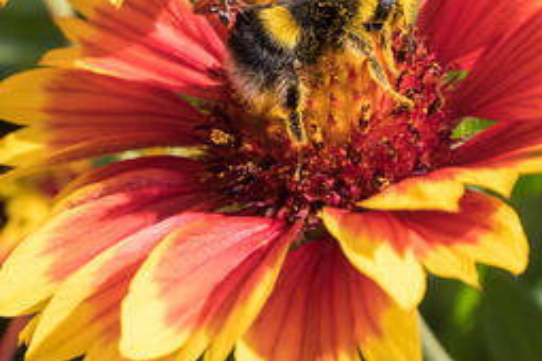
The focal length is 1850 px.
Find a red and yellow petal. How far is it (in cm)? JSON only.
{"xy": [430, 243], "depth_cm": 15.7}
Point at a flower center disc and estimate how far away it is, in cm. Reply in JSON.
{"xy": [336, 136], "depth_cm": 18.2}
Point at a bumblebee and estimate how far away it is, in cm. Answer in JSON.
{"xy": [302, 28], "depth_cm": 17.7}
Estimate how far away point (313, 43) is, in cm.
17.9
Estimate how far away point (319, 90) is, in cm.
18.2
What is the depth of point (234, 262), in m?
0.164
